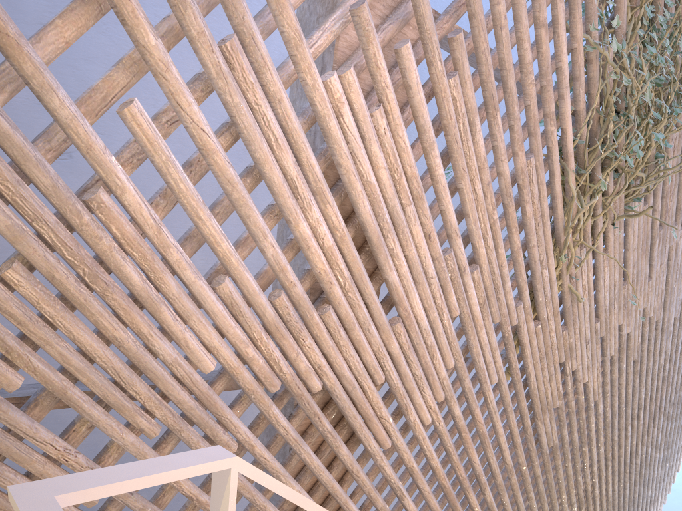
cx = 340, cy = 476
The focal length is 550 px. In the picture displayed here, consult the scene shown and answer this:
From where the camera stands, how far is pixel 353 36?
3.48 feet

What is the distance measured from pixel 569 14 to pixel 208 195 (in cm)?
156

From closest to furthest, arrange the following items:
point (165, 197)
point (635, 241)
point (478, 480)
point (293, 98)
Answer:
point (165, 197), point (293, 98), point (478, 480), point (635, 241)

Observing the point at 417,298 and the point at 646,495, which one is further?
the point at 646,495

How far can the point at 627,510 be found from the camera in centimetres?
408

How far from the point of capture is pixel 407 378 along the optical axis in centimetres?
147

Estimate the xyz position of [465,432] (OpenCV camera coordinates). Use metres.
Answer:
(0.41, -0.14, 1.81)

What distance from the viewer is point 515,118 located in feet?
4.50

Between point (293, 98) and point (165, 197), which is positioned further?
point (293, 98)

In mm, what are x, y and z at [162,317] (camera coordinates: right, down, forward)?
(-296, -262, 909)

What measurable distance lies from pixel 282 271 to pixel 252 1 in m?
1.96

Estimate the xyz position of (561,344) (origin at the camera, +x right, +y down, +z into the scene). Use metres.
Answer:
(0.84, -0.50, 2.09)

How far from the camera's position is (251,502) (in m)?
1.23

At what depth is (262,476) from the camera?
0.38 metres

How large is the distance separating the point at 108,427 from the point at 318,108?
26.4 inches

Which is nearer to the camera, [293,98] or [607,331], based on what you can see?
[293,98]

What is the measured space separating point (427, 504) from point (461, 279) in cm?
73

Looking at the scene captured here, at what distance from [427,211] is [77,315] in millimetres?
1651

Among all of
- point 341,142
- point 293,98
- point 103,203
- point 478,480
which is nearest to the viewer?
point 103,203

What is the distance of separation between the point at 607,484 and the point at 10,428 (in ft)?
11.2

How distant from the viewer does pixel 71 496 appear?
288 mm

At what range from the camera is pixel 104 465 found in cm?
100

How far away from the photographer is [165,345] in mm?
929
